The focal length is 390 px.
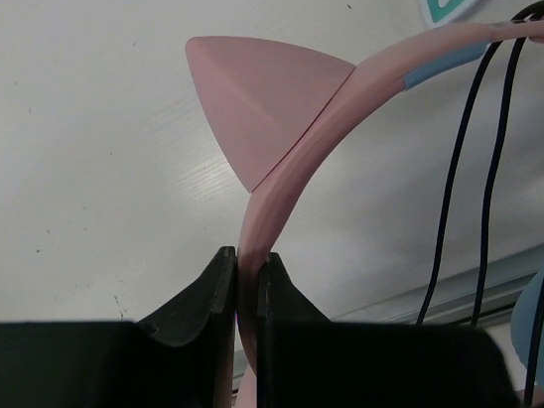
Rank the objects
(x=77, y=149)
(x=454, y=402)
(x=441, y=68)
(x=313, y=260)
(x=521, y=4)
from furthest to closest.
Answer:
(x=77, y=149) → (x=313, y=260) → (x=521, y=4) → (x=441, y=68) → (x=454, y=402)

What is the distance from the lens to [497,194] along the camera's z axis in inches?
10.24

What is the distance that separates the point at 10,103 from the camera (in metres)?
0.342

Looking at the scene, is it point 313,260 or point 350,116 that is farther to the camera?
point 313,260

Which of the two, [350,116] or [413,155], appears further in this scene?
[413,155]

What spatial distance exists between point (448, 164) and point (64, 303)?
0.362m

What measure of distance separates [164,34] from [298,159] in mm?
236

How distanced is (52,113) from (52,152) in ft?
0.110

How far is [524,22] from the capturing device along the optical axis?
0.107m

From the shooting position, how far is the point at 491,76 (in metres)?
0.247

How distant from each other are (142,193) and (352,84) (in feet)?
0.839

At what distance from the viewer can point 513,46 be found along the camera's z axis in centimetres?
24.0

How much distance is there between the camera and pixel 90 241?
13.80 inches

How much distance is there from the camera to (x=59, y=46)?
1.046 ft

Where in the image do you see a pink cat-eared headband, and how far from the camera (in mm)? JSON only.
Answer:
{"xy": [286, 162], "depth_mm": 111}

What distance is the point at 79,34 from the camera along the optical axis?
0.312 m

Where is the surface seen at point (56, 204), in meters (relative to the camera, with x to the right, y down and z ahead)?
(-0.198, 0.000, 0.352)

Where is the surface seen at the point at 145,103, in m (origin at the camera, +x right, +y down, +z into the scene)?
(-0.101, -0.080, 0.310)
